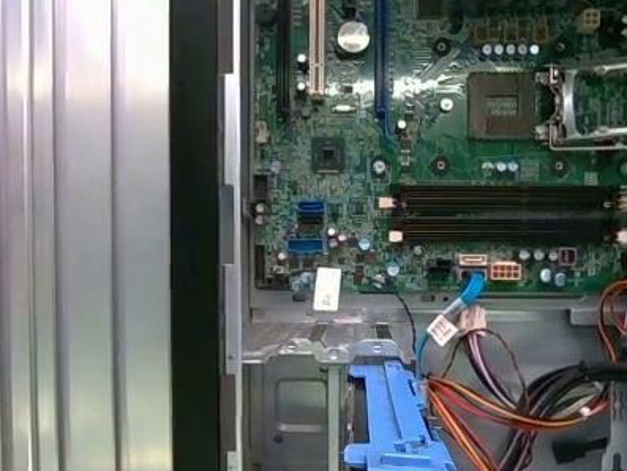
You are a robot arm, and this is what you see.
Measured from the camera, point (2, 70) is 438 mm away.
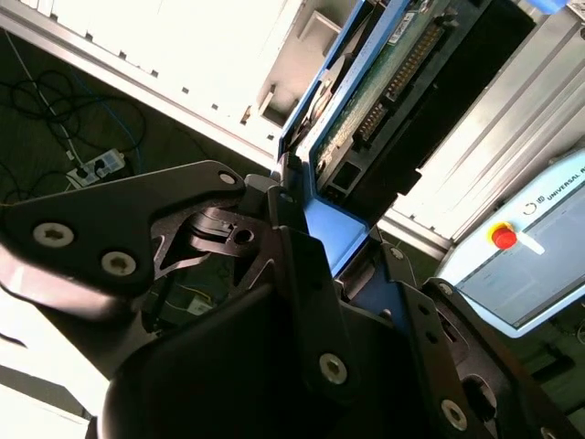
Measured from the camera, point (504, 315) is 588 mm away.
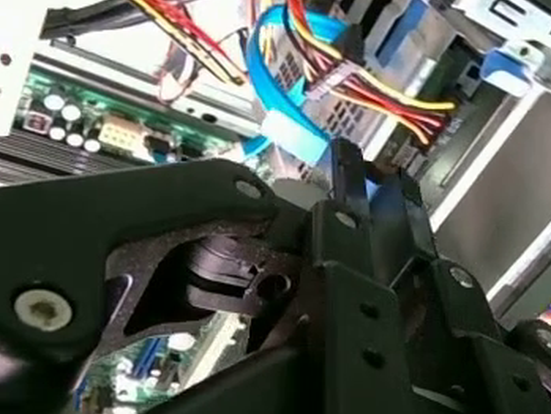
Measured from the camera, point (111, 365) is 462 mm away.
